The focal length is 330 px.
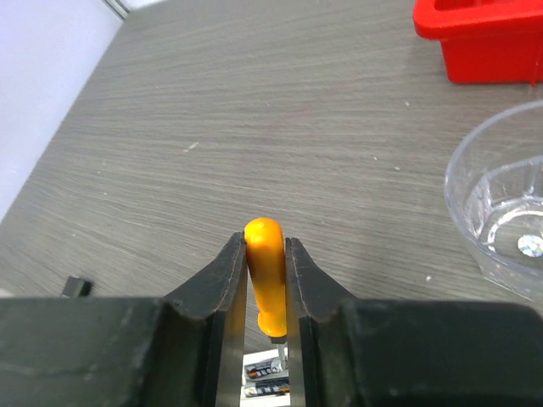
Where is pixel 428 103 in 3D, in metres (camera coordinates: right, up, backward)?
(0.131, 0.084, -0.278)

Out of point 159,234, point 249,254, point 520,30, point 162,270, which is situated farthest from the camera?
point 159,234

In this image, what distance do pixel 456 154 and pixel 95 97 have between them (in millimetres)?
666

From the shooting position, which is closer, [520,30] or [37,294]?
[520,30]

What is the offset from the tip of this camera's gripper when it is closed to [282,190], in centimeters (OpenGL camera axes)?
(1.2, 3.0, -16.7)

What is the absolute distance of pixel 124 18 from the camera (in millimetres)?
773

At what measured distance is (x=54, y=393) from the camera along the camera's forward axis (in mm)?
28

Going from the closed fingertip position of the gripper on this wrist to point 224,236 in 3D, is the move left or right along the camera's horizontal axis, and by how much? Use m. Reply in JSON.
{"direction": "left", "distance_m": 0.045}

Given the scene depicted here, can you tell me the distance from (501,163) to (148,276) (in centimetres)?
33.1

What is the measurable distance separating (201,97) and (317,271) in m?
0.404

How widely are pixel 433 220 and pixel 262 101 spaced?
23.4 centimetres

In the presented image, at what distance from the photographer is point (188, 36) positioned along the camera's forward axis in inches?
21.45

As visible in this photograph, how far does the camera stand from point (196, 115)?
0.439m

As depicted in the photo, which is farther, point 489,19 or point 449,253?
point 449,253

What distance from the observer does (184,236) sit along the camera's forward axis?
1.169ft

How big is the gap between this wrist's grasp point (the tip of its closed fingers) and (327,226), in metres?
0.137

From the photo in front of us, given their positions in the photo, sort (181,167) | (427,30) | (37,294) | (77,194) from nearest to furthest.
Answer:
1. (427,30)
2. (181,167)
3. (37,294)
4. (77,194)

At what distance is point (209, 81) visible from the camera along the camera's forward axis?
0.456m

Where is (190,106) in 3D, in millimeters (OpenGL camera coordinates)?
(-113, 133, -454)

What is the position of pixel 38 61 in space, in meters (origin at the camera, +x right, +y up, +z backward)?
(-0.481, 0.291, -0.675)

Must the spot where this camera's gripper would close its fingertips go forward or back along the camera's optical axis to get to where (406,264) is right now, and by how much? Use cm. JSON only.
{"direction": "forward", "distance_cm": 8.5}

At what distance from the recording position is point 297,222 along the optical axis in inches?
11.59

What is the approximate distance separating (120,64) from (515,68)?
644mm

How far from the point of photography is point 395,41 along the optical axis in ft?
1.058

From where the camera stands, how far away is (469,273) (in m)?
0.213

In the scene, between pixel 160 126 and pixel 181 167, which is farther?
pixel 160 126

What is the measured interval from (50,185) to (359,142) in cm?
54.4
